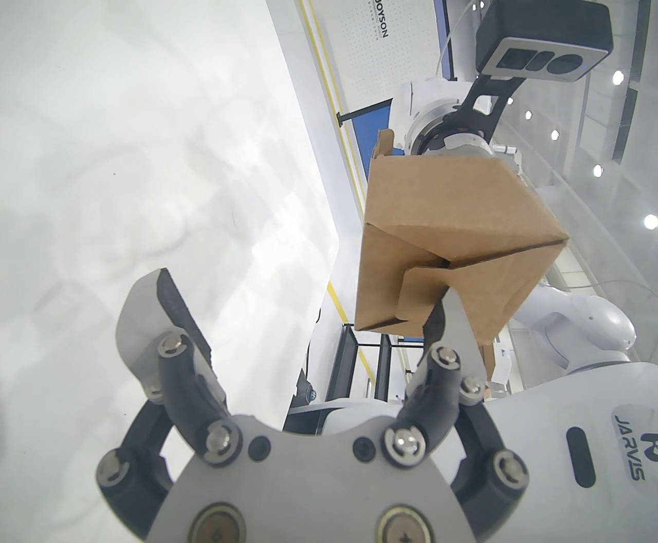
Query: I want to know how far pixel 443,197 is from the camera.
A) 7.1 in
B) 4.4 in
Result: B
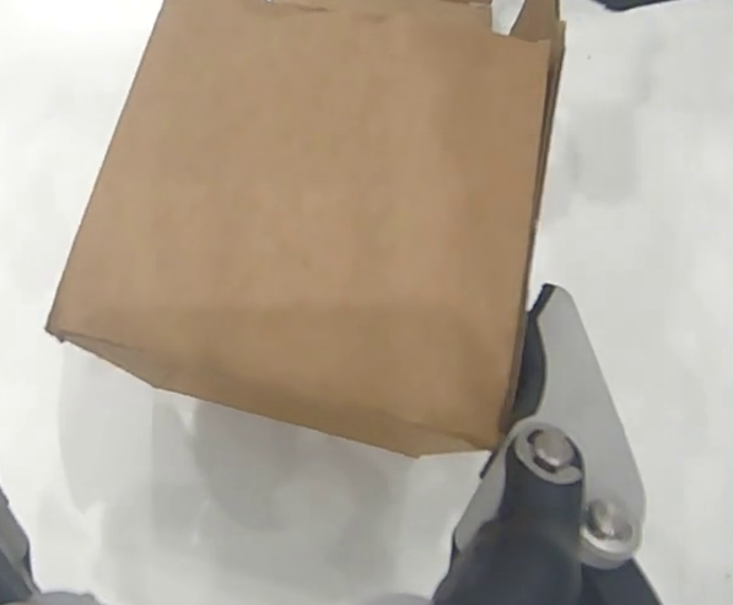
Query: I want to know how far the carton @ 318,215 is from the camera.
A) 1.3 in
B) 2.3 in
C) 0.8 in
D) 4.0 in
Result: D
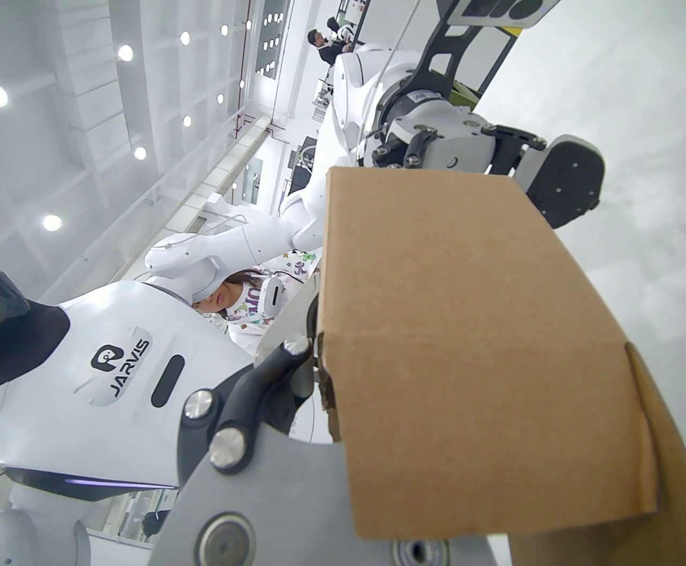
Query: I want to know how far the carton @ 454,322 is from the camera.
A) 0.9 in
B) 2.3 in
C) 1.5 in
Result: B
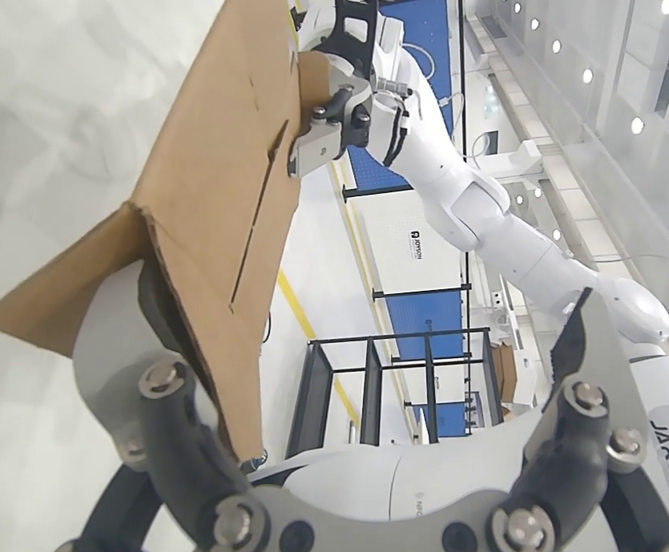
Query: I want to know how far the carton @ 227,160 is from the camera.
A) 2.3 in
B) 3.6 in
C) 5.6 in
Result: C
